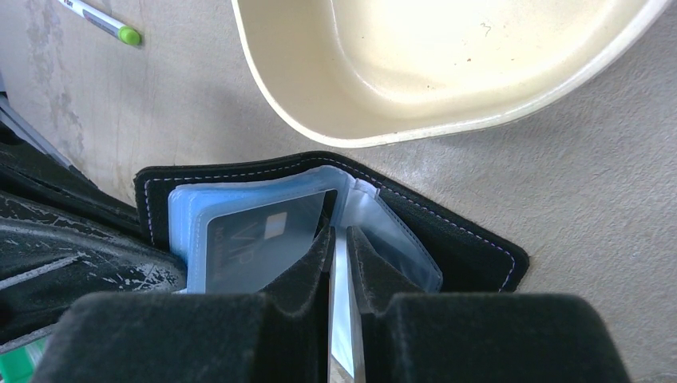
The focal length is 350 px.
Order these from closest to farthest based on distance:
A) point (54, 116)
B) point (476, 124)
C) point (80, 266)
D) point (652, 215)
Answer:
1. point (476, 124)
2. point (652, 215)
3. point (80, 266)
4. point (54, 116)

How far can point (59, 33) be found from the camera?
11.72 inches

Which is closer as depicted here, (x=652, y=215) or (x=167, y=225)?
(x=652, y=215)

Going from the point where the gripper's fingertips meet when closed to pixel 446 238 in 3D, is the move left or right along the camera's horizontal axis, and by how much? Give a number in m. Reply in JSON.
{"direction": "right", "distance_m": 0.039}

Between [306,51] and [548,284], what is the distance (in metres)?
0.11

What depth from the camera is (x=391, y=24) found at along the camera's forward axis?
0.389 feet

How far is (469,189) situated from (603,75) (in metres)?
0.05

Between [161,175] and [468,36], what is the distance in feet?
0.35

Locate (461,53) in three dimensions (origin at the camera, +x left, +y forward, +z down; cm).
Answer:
(-3.6, 10.7, -4.5)

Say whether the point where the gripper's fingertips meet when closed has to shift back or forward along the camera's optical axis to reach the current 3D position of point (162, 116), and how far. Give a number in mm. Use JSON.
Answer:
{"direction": "forward", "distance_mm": 79}

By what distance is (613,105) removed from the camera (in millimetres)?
89

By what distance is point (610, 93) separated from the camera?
0.09m

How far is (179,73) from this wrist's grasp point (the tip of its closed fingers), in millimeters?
142

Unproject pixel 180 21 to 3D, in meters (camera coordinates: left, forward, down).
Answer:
(0.090, 0.189, -0.097)

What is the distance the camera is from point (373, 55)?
0.412 feet

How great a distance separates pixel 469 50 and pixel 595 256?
0.07m

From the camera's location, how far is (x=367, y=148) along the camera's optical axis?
0.454 feet

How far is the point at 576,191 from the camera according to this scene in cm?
9.9

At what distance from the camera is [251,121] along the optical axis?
177mm

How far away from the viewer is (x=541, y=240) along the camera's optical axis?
109 millimetres

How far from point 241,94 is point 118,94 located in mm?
148

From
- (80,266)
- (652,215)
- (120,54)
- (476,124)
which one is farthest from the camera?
(120,54)

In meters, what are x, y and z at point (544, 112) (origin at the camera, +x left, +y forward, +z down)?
(-0.057, 0.099, -0.024)

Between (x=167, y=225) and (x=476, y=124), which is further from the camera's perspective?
(x=167, y=225)

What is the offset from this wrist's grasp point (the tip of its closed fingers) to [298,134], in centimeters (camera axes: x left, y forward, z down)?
(1.9, 0.9, -4.4)

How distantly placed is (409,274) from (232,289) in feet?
0.23
